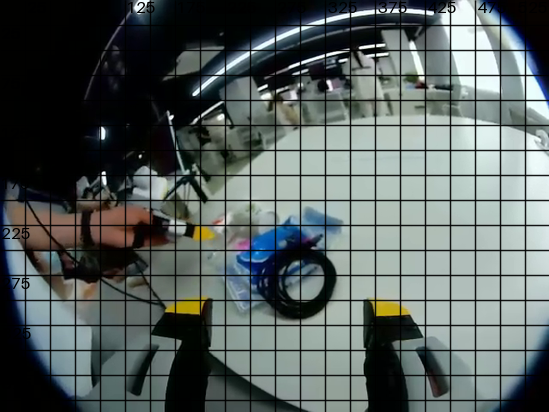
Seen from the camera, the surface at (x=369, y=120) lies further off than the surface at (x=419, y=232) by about 57.6 cm.
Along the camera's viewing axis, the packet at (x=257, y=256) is 29.7 cm out.
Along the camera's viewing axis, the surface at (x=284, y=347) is 18.1 cm out.
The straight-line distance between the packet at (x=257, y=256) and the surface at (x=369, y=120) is 91.8 cm.
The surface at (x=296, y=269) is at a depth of 25.9 cm.
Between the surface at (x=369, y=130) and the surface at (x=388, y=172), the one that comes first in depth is the surface at (x=388, y=172).
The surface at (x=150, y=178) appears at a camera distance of 26.2 cm.
